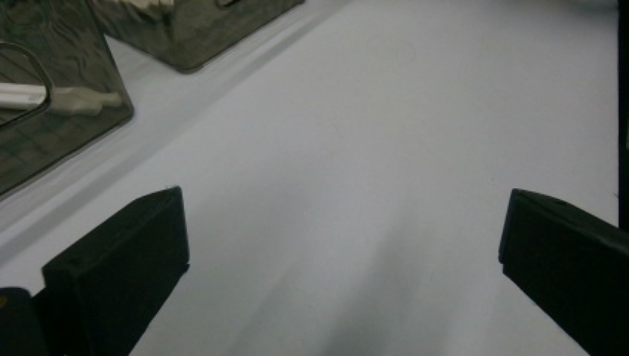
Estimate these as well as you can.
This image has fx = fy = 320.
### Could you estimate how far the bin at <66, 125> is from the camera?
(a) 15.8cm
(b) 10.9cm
(a) 15.8cm

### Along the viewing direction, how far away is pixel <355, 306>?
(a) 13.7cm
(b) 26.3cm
(a) 13.7cm

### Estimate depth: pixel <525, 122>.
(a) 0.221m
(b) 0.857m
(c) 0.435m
(a) 0.221m

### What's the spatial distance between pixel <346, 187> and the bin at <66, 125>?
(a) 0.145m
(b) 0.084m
(a) 0.145m

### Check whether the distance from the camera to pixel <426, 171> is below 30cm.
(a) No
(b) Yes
(b) Yes

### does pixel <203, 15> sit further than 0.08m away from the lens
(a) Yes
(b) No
(a) Yes

